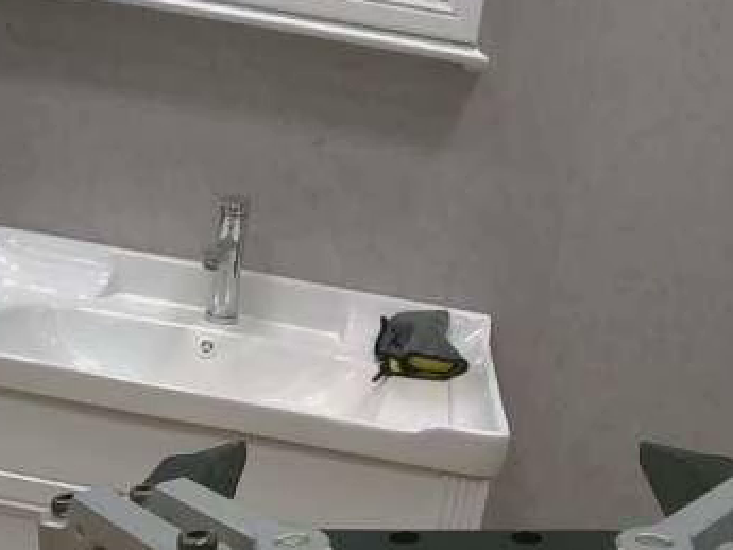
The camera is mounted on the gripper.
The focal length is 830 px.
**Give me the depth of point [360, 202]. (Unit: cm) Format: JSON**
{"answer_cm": 128}

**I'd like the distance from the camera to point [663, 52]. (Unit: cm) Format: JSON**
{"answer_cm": 120}

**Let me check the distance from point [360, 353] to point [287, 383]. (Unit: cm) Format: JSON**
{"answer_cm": 12}

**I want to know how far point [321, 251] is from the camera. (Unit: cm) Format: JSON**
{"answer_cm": 130}

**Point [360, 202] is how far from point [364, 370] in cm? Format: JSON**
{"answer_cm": 27}

